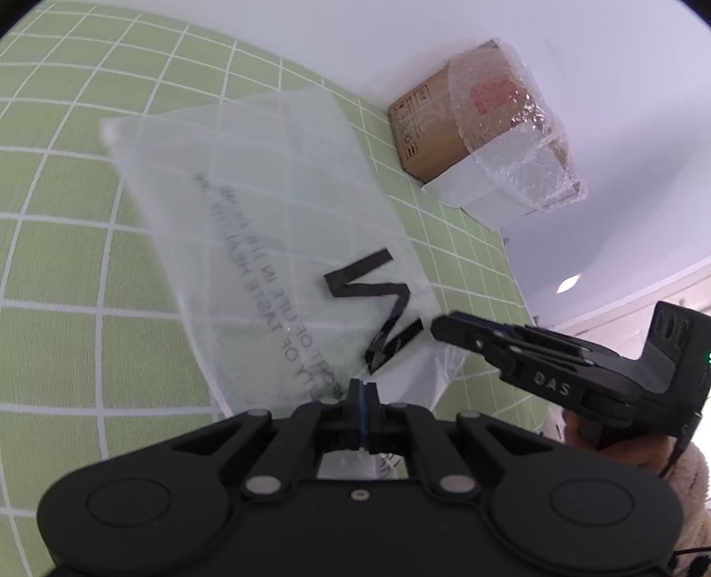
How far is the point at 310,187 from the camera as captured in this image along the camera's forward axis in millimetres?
213

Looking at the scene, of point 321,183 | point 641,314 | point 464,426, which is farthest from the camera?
point 641,314

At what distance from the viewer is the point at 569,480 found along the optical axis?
5.4 cm

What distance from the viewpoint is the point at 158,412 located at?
0.107m

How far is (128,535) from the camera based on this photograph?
0.036 metres

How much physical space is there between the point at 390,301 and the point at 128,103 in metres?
0.222

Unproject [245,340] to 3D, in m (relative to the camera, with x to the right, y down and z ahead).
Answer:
(-0.056, 0.015, 0.146)

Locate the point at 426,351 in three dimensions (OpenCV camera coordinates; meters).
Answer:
(0.043, 0.031, 0.229)

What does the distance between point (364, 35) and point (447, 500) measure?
1.190ft

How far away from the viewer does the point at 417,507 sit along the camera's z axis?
2.09 inches

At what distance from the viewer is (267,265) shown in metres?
0.168

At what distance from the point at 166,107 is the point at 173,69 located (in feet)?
0.156

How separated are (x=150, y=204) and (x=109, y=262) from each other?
37mm

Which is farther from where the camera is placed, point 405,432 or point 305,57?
point 305,57

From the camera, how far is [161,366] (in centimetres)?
11.4

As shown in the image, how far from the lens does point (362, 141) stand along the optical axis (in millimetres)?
283

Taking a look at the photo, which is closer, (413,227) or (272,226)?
(272,226)

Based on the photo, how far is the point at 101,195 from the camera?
0.111 metres

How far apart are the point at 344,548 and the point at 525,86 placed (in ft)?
1.065

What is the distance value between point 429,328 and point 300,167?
151mm

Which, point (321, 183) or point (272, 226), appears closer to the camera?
point (272, 226)

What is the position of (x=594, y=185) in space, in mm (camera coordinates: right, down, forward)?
(486, -259, 537)

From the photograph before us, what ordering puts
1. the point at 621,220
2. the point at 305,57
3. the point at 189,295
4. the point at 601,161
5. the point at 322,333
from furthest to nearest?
the point at 621,220 → the point at 601,161 → the point at 305,57 → the point at 322,333 → the point at 189,295
